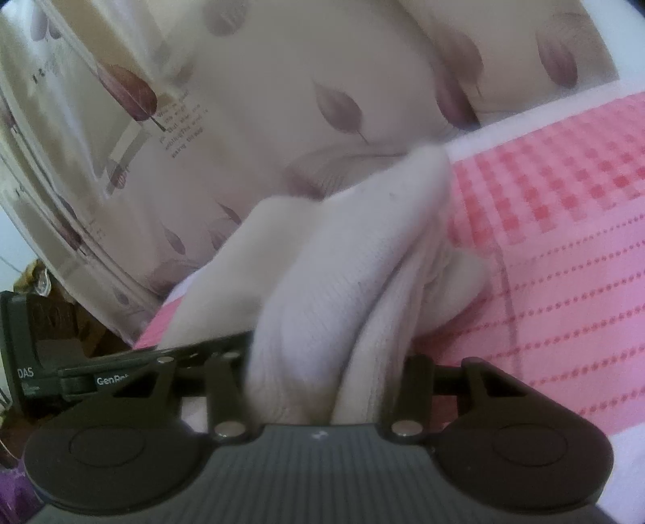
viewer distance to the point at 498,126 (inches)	11
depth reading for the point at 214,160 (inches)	18
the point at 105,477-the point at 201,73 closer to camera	point at 105,477
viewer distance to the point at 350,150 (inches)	16
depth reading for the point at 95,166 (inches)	21
